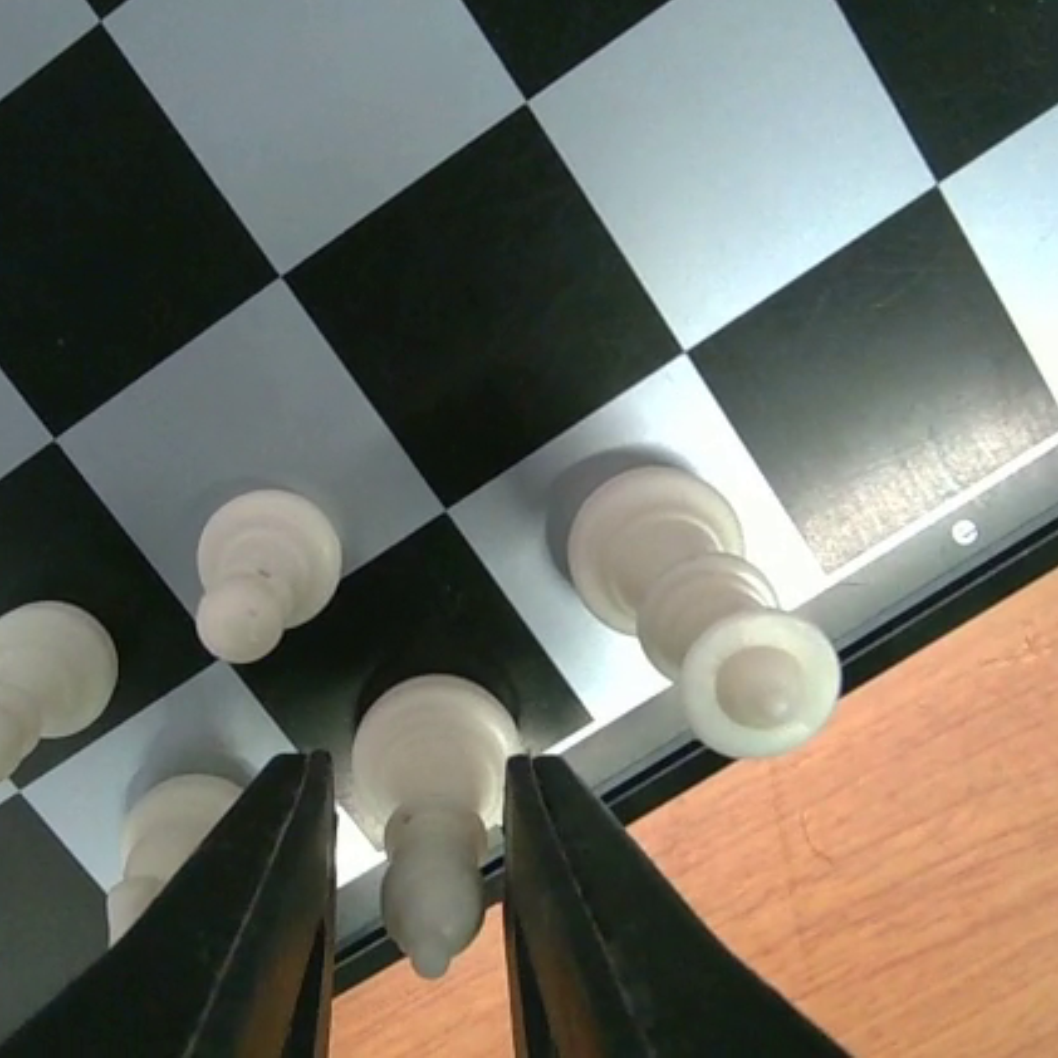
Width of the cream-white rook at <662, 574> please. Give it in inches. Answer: 0.5 in.
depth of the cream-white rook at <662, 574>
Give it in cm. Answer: 8.7 cm.
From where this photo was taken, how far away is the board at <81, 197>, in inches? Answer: 4.1 in.
